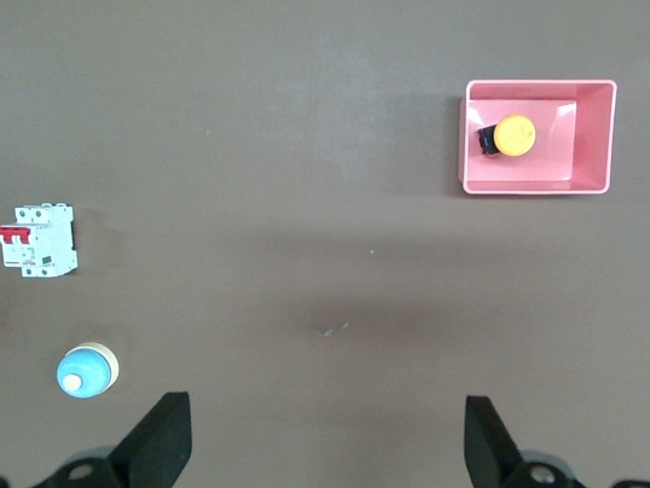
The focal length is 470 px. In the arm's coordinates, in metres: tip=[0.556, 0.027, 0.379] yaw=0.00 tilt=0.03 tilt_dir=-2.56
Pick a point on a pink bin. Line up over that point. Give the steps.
Pink bin: at (596, 140)
Spot straight below the gripper: (359, 245)
Gap right in the picture ≈ 0.243 m
Gap up in the picture ≈ 0.114 m
Picture right, in the arm's axes = (cos(yaw), sin(yaw)) = (cos(0.00), sin(0.00)) = (1.000, 0.000)
Picture up, in the arm's axes = (-sin(yaw), cos(yaw)) = (0.000, 1.000)
Move = gap right × picture right + gap up × picture up = 0.243 × (1.000, 0.000) + 0.114 × (0.000, 1.000) = (0.243, 0.114) m
Goal = tip + move = (0.556, 0.027) + (0.243, 0.114) = (0.799, 0.141) m
Length of the move = √(0.243² + 0.114²) = 0.268 m
Already lined up (within 0.02 m)? 0.268 ≥ 0.02, so no
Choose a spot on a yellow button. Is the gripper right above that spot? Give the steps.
Yellow button: at (514, 134)
Spot straight below the gripper: (359, 245)
Gap right in the picture ≈ 0.149 m
Gap up in the picture ≈ 0.118 m
Picture right, in the arm's axes = (cos(yaw), sin(yaw)) = (cos(0.00), sin(0.00)) = (1.000, 0.000)
Picture up, in the arm's axes = (-sin(yaw), cos(yaw)) = (0.000, 1.000)
Move = gap right × picture right + gap up × picture up = 0.149 × (1.000, 0.000) + 0.118 × (0.000, 1.000) = (0.149, 0.118) m
Goal = tip + move = (0.556, 0.027) + (0.149, 0.118) = (0.705, 0.145) m
Length of the move = √(0.149² + 0.118²) = 0.190 m
Lined up (within 0.02 m)? 0.190 ≥ 0.02, so no
